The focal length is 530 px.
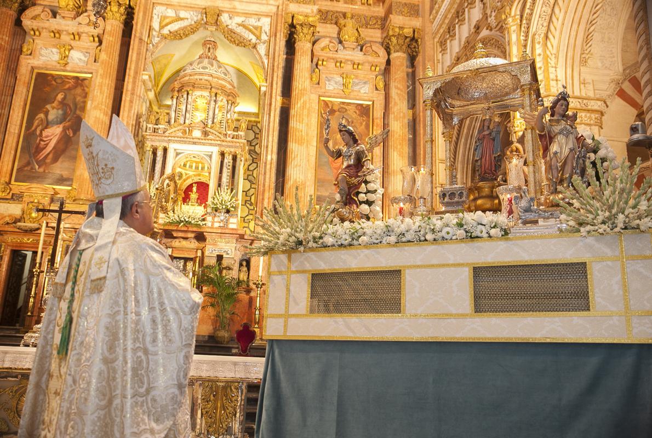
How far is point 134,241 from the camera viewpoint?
9.28ft

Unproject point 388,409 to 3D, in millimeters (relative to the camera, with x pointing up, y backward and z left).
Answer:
(-1277, -3518, -420)

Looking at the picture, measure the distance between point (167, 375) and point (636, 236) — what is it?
2824mm

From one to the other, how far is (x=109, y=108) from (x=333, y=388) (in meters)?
10.4

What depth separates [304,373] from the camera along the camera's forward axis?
385 cm

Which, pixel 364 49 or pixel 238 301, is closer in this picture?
pixel 238 301

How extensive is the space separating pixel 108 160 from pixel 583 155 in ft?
12.4

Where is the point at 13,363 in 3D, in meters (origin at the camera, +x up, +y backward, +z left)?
(-1.16, -4.22, 2.51)

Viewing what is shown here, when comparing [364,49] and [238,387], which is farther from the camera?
[364,49]

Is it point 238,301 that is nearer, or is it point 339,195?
point 339,195

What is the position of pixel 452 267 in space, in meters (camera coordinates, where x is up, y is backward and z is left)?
(-0.33, -3.62, -0.87)

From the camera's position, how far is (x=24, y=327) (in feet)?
30.7

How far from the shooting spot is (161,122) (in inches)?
600

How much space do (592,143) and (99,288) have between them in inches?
161

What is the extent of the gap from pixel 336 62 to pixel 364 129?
75.1 inches

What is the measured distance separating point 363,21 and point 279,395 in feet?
39.6

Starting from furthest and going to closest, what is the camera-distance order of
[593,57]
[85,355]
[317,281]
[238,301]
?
1. [238,301]
2. [593,57]
3. [317,281]
4. [85,355]

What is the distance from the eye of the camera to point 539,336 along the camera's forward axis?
3.29m

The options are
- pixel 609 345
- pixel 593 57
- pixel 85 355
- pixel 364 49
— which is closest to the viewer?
pixel 85 355

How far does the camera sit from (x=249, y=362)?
4.43m

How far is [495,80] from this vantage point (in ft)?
20.7

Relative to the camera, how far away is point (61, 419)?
255cm

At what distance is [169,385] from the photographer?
8.66 feet
